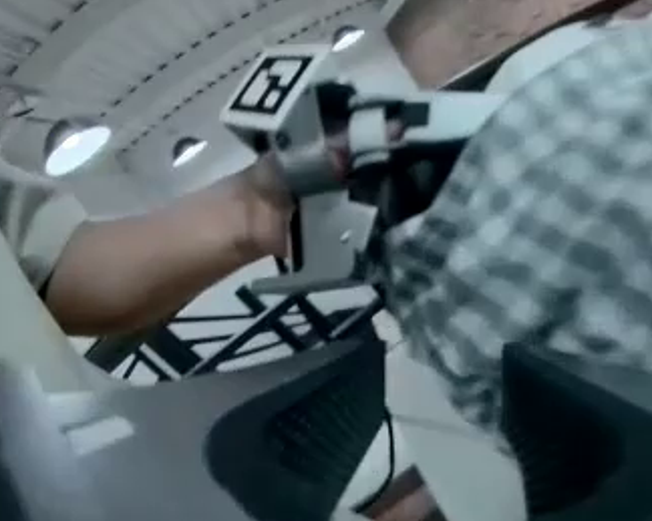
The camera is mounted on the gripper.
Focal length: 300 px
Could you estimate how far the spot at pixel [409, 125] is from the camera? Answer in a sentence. It's 0.14 m away.
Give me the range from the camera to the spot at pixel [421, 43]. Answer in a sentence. It's 4.56 m away.
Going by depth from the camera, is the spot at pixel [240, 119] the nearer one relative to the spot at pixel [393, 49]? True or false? true
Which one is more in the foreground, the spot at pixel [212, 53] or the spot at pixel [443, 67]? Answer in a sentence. I'd say the spot at pixel [212, 53].
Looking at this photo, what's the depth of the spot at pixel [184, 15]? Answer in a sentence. I'd say 2.80 m.
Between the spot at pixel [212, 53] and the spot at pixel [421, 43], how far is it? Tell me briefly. Straight line: 3.64 m.
